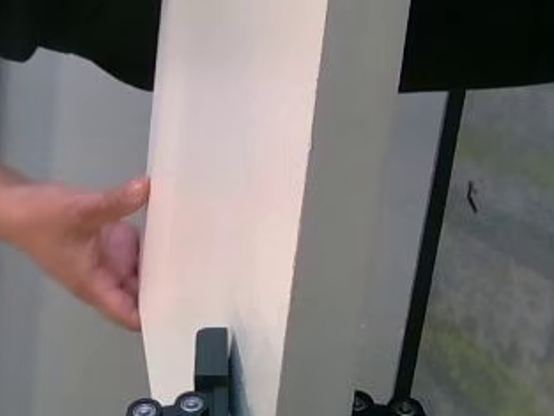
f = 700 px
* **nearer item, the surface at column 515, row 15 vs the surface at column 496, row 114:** The surface at column 515, row 15
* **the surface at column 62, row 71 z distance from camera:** 1.3 m
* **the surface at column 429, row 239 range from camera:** 1.6 m
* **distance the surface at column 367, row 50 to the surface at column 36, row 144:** 1.3 m
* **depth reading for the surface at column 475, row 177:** 1.5 m
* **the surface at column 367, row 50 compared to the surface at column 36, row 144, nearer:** The surface at column 367, row 50
